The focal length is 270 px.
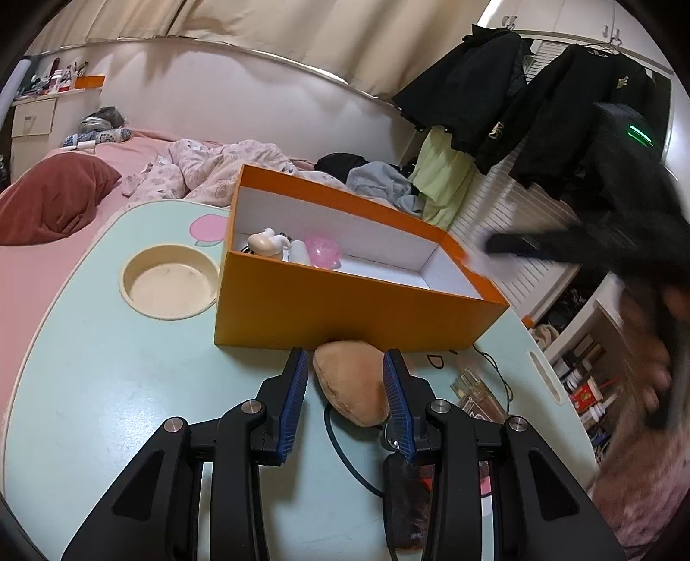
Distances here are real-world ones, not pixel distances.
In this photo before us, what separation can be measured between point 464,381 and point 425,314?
7.5 centimetres

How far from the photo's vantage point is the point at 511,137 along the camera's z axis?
67.8 cm

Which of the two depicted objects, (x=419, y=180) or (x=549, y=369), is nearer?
(x=549, y=369)

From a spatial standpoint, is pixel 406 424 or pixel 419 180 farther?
pixel 419 180

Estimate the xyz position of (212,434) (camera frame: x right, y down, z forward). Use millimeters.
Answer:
(-40, 44, 65)

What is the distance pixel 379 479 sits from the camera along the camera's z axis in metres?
0.119

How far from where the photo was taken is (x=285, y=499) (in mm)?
93

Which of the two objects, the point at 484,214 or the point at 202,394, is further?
the point at 484,214

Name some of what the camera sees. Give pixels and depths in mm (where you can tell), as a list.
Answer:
- pink quilt (207, 173): 545 mm
- flat patterned packet (477, 401): 178 mm
- dark cable (345, 453)
- open orange box (345, 311): 153 mm
- small cream figurine (265, 244): 174 mm
- dark red pillow (52, 203)

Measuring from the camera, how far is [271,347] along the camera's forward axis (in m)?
0.160

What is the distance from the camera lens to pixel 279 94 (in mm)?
1062

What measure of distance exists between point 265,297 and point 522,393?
293 mm

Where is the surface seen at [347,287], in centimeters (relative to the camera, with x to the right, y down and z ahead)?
(0.3, -0.1, 13.9)

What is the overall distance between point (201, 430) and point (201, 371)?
7.0cm

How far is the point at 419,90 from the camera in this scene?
1026 mm

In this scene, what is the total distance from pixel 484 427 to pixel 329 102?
4.947 ft

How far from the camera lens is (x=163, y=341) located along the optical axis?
127mm

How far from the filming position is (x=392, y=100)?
1.171 metres
